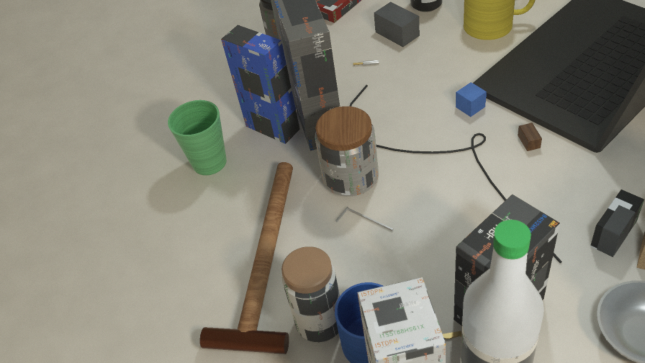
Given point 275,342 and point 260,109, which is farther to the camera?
point 260,109

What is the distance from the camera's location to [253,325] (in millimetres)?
882

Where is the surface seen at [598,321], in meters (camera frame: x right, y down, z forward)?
(0.326, 0.165, 0.815)

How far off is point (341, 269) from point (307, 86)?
271 millimetres

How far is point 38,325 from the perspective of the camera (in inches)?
37.37

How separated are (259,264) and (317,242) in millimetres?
94

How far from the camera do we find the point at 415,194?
1.021 meters

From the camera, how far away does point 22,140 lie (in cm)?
121.3

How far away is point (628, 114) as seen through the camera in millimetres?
995

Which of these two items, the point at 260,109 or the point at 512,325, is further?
the point at 260,109

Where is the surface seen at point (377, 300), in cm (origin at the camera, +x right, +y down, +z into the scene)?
(5.3, 11.4, 65.9)

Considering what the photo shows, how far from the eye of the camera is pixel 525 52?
1.184 meters

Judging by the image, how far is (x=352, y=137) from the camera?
37.63 inches

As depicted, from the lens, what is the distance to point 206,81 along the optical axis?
1.259m

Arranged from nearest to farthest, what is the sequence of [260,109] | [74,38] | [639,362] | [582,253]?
[639,362] → [582,253] → [260,109] → [74,38]

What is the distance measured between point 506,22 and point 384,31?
218mm

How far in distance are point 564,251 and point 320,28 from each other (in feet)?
1.471
